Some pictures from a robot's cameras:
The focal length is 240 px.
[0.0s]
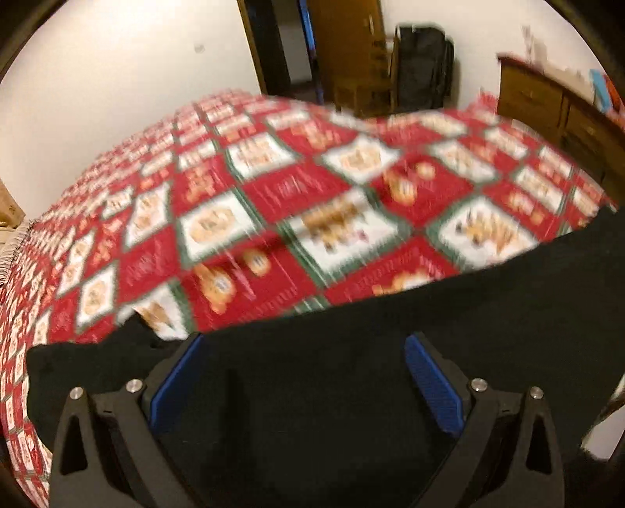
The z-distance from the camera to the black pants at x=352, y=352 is 123 mm.
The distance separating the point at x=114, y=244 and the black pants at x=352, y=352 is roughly 358 mm.
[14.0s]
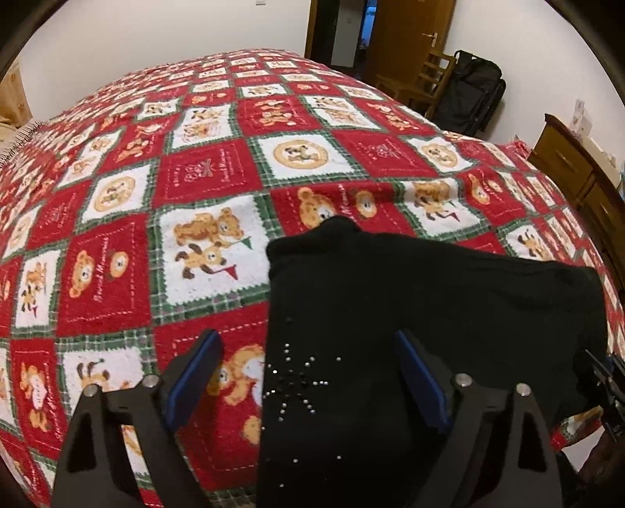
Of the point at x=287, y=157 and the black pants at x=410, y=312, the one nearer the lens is the black pants at x=410, y=312.
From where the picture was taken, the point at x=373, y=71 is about 1835 mm away.
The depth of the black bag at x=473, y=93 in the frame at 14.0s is 990 mm.
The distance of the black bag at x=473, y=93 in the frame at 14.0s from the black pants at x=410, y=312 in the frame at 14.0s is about 1844 mm.
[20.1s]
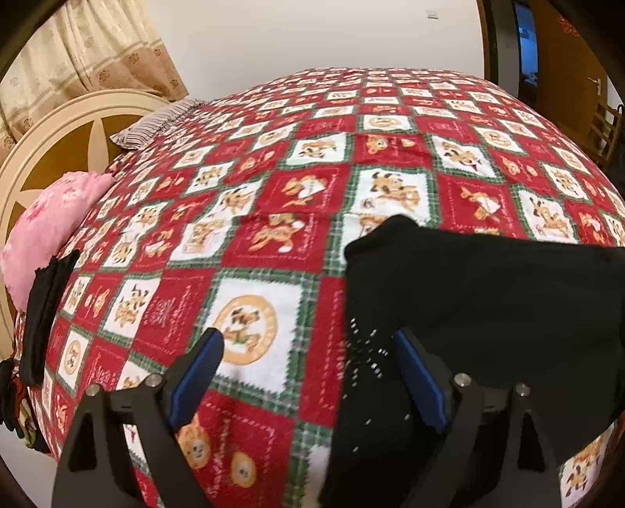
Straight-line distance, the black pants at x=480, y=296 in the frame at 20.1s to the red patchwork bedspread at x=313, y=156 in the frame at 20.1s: 253 mm.
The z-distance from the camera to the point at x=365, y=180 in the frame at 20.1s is 229 mm.
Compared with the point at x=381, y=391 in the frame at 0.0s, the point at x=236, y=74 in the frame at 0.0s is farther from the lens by 1465 mm.
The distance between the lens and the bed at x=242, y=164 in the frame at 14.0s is 198 mm.
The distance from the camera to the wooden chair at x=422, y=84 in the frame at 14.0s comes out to 1360 mm.
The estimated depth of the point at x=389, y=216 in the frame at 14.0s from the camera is 174 mm.
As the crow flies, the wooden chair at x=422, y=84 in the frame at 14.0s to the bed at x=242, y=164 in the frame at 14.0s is 2091 mm.
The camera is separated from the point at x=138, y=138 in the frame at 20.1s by 865 mm.
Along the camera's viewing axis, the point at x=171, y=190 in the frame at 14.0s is 176 mm out.
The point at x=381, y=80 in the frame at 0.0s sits 1366 mm from the camera.
